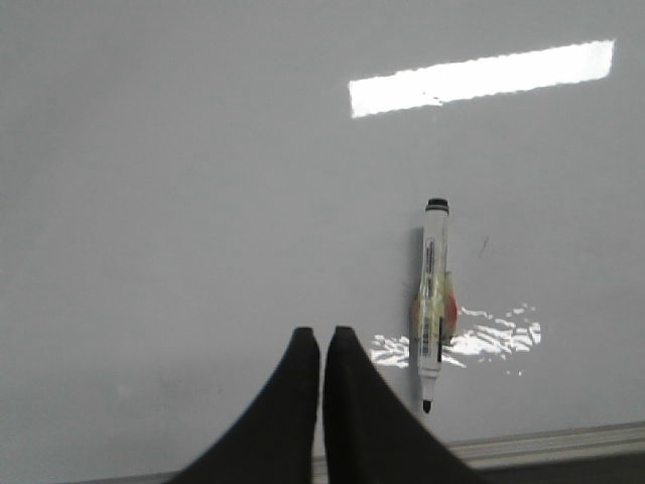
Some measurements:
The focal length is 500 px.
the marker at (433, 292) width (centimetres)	1.6
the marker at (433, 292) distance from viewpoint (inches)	12.5
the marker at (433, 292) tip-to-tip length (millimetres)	135
